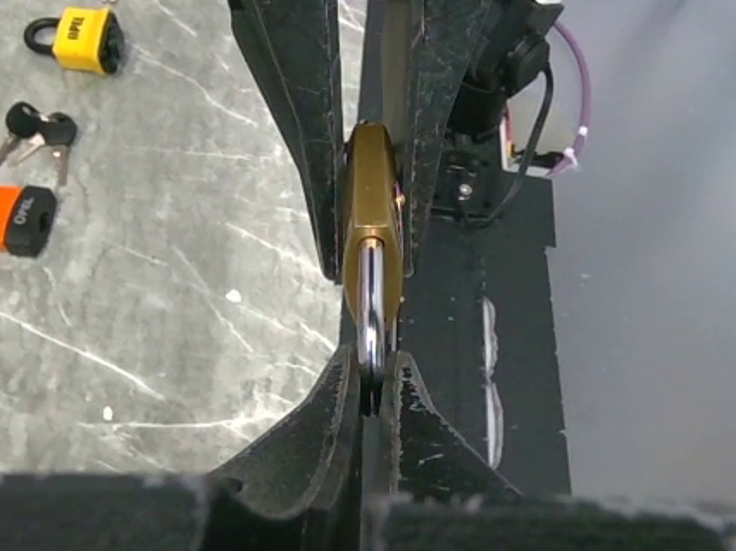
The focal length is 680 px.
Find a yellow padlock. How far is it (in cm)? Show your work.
Pixel: (90, 42)
Edge pixels: (24, 37), (124, 42)
Apparent span = √((124 - 24)² + (42 - 37)²) = 100 px
Physical span ≈ 7.5 cm
Distance = focal length · physical span / apparent span = 680 · 7.5 / 100 = 51.0 cm
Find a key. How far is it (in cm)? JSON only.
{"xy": [21, 119], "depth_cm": 46.4}
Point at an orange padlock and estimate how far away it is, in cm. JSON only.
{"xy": [9, 217], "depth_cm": 42.0}
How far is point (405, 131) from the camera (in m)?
0.15
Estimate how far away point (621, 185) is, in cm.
57.2
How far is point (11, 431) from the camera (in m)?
0.38
